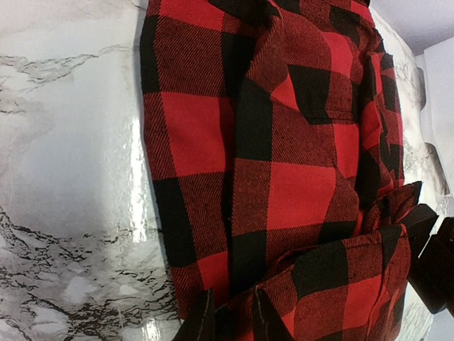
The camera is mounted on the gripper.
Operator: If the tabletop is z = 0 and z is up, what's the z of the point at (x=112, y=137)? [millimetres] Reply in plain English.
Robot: Relative to the tabletop, the height of the point at (x=112, y=137) is 0 millimetres.
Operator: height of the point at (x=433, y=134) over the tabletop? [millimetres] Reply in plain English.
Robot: The point at (x=433, y=134) is 22 millimetres above the tabletop.
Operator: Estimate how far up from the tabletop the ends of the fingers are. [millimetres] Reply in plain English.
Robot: To bring its tips level with the tabletop, the hand must descend 25 millimetres.
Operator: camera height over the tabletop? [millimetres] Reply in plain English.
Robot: The camera is 107 millimetres above the tabletop.
